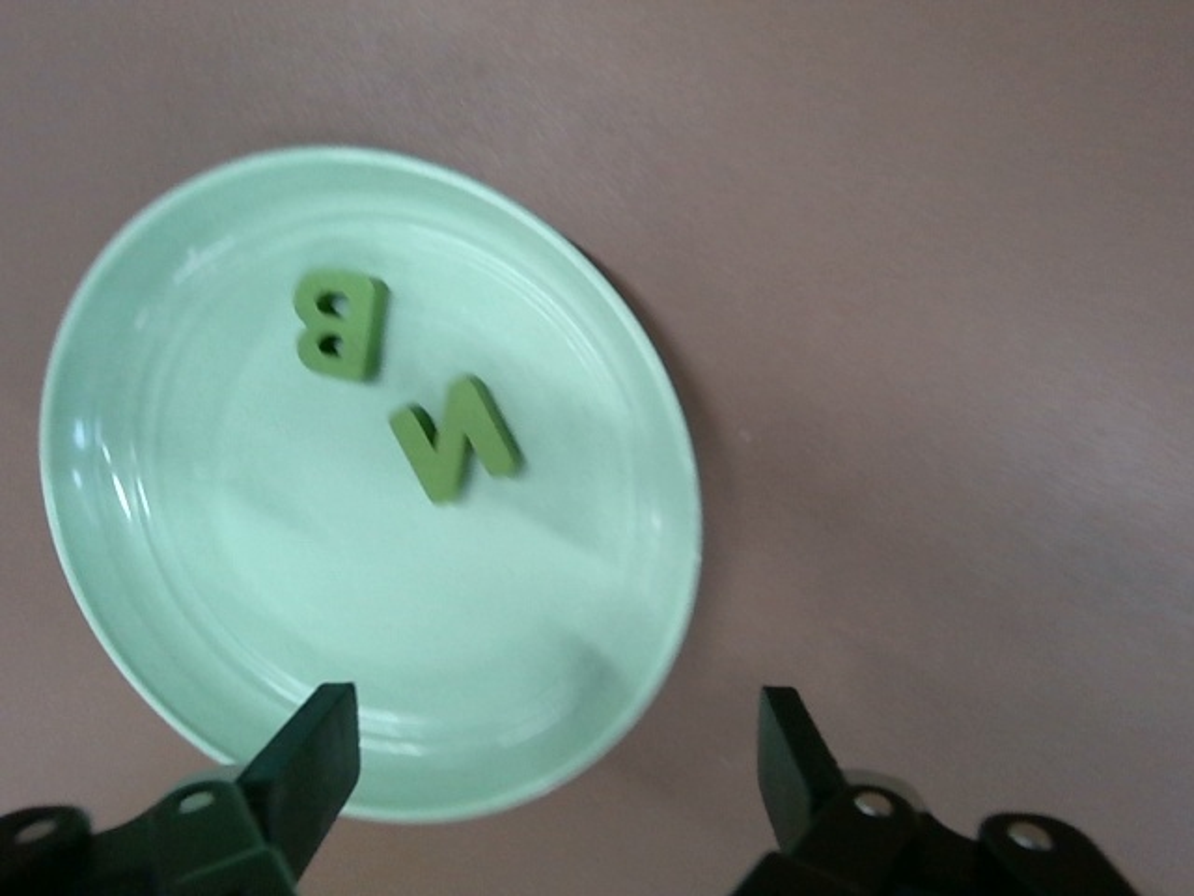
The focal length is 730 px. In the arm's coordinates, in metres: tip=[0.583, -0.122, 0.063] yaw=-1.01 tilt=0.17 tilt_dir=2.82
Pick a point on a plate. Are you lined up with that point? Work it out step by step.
Plate: at (674, 486)
Spot straight below the gripper: (594, 621)
Error right in the picture ≈ 0.026 m
Error up in the picture ≈ 0.046 m
Picture right, in the arm's axes = (cos(yaw), sin(yaw)) = (cos(-1.01), sin(-1.01)) = (0.532, -0.847)
Picture up, in the arm's axes = (-sin(yaw), cos(yaw)) = (0.847, 0.532)
Move = error right × picture right + error up × picture up = 0.026 × (0.532, -0.847) + 0.046 × (0.847, 0.532) = (0.053, 0.002) m
New position = tip + move = (0.583, -0.122) + (0.053, 0.002) = (0.636, -0.120) m
Length of the move = √(0.053² + 0.002²) = 0.053 m
Lined up (within 0.02 m)? 0.053 ≥ 0.02, so no
